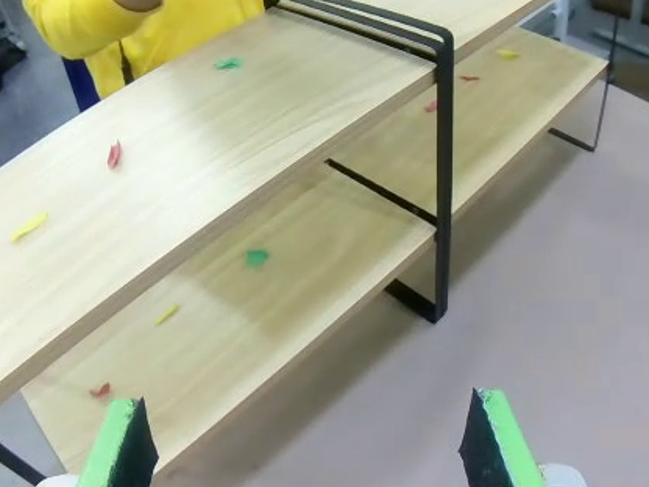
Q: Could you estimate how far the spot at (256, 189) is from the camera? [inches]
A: 13.2 inches.
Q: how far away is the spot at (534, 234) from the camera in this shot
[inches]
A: 28.6 inches.
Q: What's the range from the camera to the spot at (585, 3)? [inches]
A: 81.5 inches.
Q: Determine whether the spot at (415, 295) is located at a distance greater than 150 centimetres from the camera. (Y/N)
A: N.
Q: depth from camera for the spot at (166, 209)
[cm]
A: 33.4 centimetres.
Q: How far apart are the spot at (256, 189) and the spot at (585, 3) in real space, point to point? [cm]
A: 229.8 centimetres.
